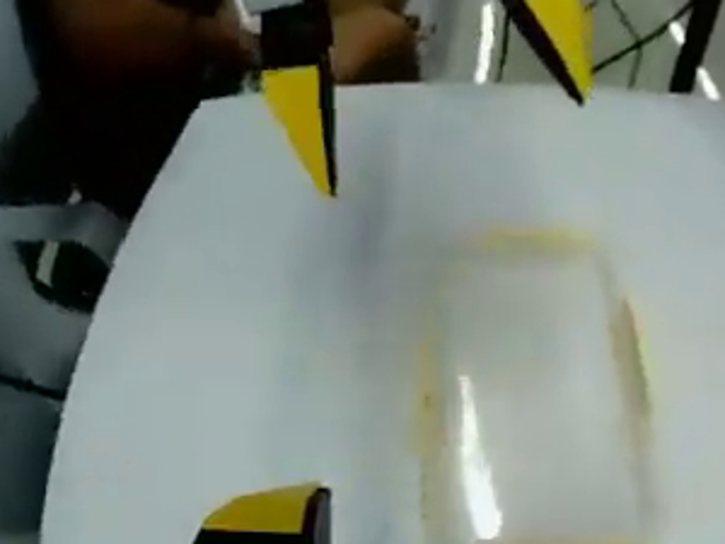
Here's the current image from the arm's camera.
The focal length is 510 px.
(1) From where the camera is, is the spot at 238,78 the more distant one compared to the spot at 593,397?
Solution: yes
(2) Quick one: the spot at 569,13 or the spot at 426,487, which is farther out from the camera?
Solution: the spot at 426,487
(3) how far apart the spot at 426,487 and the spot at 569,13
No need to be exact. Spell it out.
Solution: twenty centimetres
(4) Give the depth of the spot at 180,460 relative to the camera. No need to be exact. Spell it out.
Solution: twenty-four centimetres
